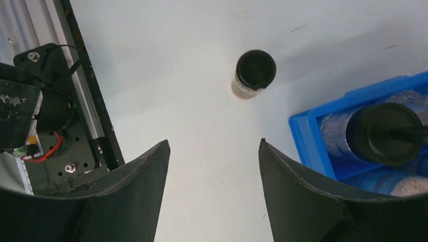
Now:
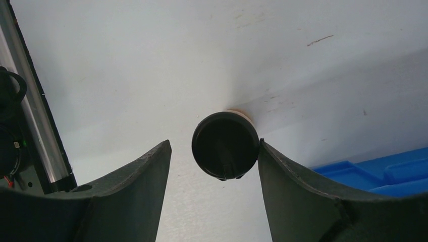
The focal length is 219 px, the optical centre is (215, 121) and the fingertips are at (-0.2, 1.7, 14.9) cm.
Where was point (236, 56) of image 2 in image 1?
[244, 38]
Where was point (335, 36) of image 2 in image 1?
[308, 25]
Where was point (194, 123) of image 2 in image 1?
[215, 85]
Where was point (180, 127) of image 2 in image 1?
[204, 89]
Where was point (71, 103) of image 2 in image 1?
[116, 73]
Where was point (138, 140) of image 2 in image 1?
[171, 100]
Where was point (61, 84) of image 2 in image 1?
[108, 58]
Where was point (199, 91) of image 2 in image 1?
[218, 62]
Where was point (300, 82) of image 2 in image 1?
[287, 55]
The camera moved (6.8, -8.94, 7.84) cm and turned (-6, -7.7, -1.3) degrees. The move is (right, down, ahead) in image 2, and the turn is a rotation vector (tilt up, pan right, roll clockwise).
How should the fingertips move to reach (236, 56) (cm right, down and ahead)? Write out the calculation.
In image 1: (244, 38)
Lens distortion: small
Corrected for the turn = (244, 38) rotated by (6, 7.7, 1.3) degrees = (279, 9)
Shift in y = 9 - 56 = -47 px
Pixels from centre = 9 - 121 = -112 px
Depth = (focal length * move down - pixels from centre * move ahead) / shift = (219 * (-8.94) - (-112) * 7.84) / (-47) = (-1957.86 - (-878.08)) / (-47) = -1079.78 / (-47) = 23.0 cm
Right of the camera = (x - centre x) * depth / focal length = (236 - 215) * 23.0 / 219 = 2.2 cm
Down from the camera = (y - centre y) * depth / focal length = (56 - 121) * 23.0 / 219 = -6.8 cm
Offset = (right, down, depth) - fingertips = (2.2, -6.8, 23.0) - (-0.2, 1.7, 14.9) = (2.4, -8.5, 8.1) cm
Is that point where the fingertips would close? no
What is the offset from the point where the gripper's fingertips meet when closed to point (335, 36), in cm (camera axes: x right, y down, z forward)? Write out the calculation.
In image 1: (308, 25)
Lens distortion: small
Corrected for the turn = (308, 25) rotated by (6, 7.7, 1.3) degrees = (355, -9)
Shift in y = -9 - 36 = -45 px
Pixels from centre = -9 - 121 = -130 px
Depth = (focal length * move down - pixels from centre * move ahead) / shift = (219 * (-8.94) - (-130) * 7.84) / (-45) = (-1957.86 - (-1019.2)) / (-45) = -938.66 / (-45) = 20.9 cm
Right of the camera: about 11.6 cm
Down from the camera: about -8.2 cm
Offset = (right, down, depth) - fingertips = (11.6, -8.2, 20.9) - (-0.2, 1.7, 14.9) = (11.8, -9.9, 6.0) cm
Is that point where the fingertips would close? no
